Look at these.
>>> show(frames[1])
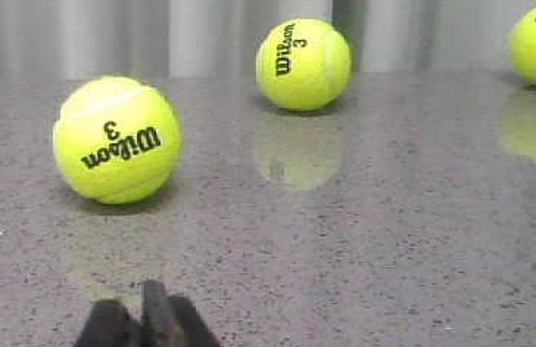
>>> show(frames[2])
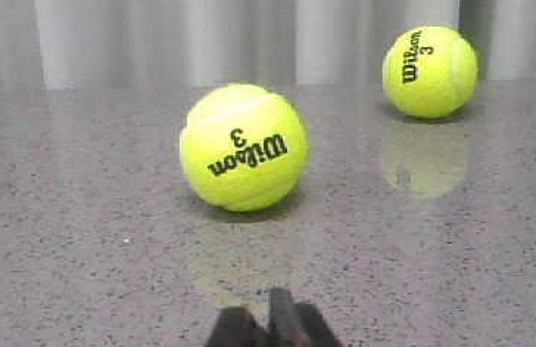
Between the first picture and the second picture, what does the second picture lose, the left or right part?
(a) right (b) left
a
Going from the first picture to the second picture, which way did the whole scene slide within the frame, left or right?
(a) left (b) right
b
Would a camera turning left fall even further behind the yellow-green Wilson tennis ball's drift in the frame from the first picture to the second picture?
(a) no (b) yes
b
